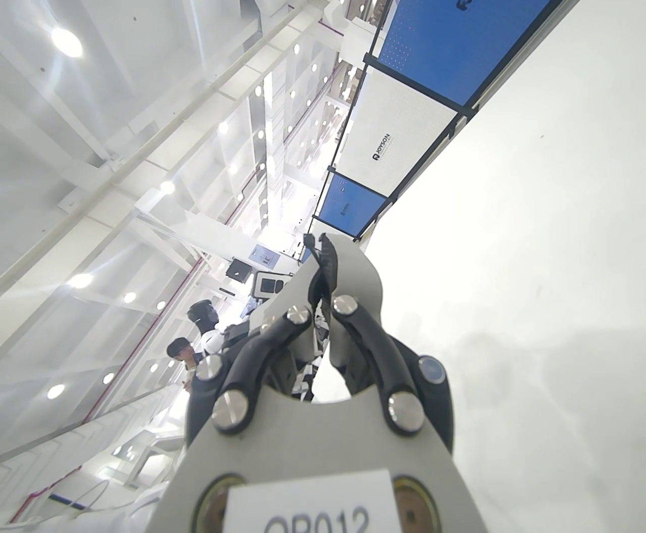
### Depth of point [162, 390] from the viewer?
799 cm.

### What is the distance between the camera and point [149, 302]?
Point [149, 302] sits about 738 cm away.

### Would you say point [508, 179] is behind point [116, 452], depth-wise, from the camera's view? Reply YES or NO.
NO

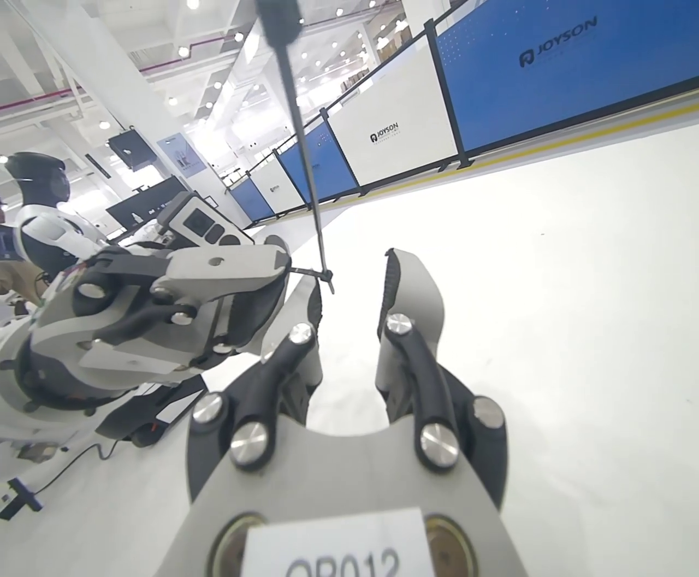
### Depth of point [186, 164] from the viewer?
477 cm.

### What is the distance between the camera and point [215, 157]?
Point [215, 157] sits about 702 cm away.

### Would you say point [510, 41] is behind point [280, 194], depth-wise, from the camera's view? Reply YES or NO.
NO

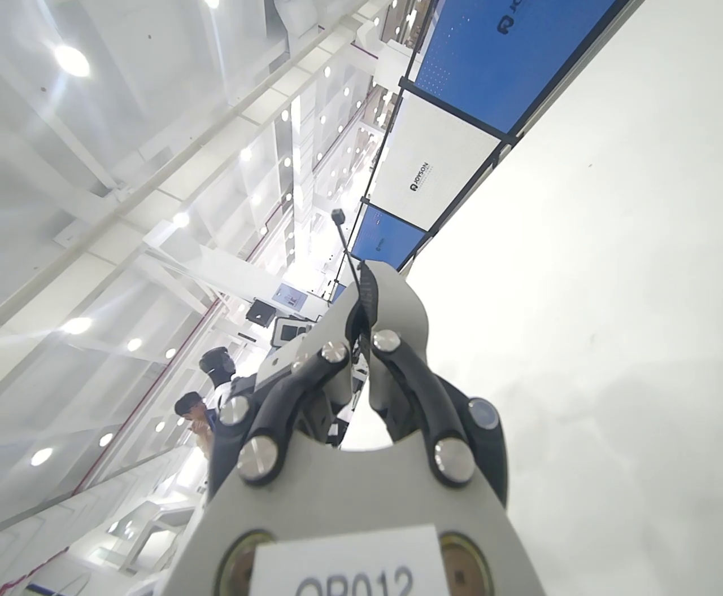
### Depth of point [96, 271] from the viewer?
488 cm.

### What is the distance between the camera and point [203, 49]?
Point [203, 49] sits about 582 cm away.

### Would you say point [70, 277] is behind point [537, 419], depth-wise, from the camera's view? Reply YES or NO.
YES

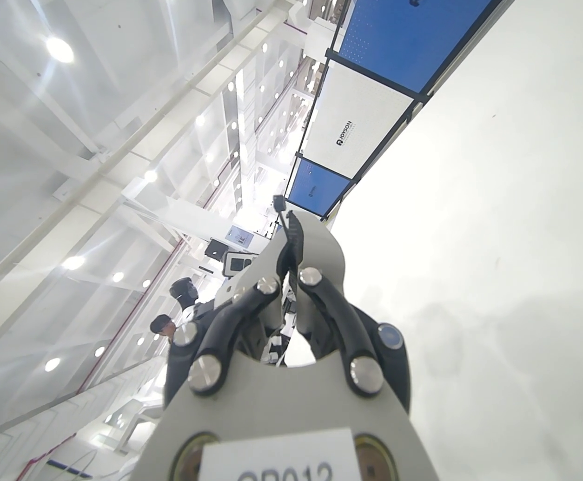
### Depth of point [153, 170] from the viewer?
593 cm.

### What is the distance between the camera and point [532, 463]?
Point [532, 463] sits about 10 cm away.

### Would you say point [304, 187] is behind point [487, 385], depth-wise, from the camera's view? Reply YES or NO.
YES

